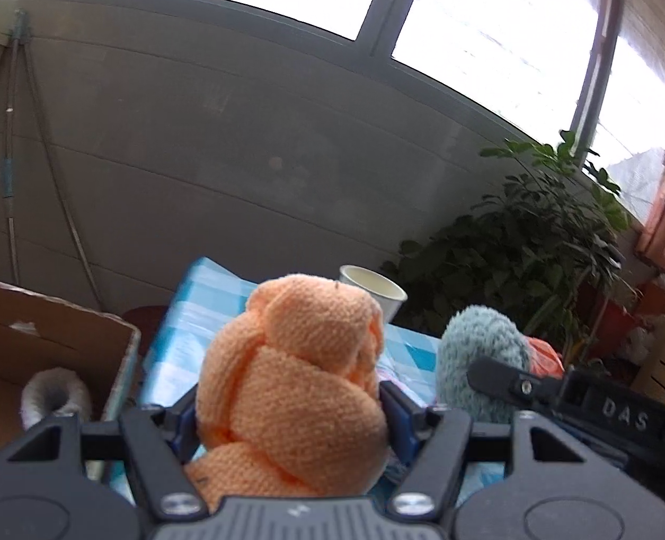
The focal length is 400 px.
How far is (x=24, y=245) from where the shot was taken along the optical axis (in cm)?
85.9

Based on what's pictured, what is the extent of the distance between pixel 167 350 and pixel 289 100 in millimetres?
777

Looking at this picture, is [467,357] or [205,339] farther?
[205,339]

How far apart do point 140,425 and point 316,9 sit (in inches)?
41.90

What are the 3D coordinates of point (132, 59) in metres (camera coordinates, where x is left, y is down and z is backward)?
(0.484, -0.539, -0.790)

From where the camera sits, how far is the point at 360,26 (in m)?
0.893

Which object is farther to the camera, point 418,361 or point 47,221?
point 47,221

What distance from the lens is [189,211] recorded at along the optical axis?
94.1 cm

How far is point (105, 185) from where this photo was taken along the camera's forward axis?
2.877ft

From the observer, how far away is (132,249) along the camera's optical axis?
0.940m

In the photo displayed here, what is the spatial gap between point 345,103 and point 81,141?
2.239 feet

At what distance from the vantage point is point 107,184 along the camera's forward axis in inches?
34.51

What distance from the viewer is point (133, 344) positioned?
26.1 centimetres

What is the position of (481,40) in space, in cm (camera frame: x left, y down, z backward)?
(-44.6, -66.9, -94.8)

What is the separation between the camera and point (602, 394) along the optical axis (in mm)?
115

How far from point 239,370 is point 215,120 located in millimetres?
909

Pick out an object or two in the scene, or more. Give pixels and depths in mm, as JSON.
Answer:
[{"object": "orange knitted knot-shaped plush", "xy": [294, 380], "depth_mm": 100}, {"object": "open cardboard box", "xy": [8, 327], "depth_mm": 250}]

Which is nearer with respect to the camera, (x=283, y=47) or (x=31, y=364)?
(x=31, y=364)
